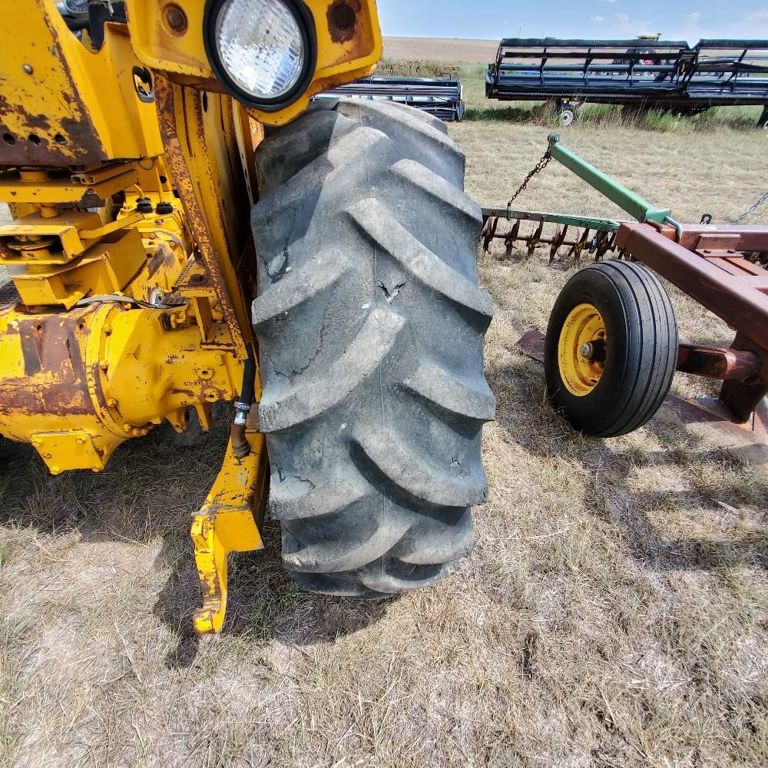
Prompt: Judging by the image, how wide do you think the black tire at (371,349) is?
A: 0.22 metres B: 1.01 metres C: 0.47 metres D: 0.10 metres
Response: C

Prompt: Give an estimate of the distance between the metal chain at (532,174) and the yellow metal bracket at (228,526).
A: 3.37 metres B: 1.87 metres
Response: A

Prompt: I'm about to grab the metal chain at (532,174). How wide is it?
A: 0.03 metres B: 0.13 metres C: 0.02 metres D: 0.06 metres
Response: A

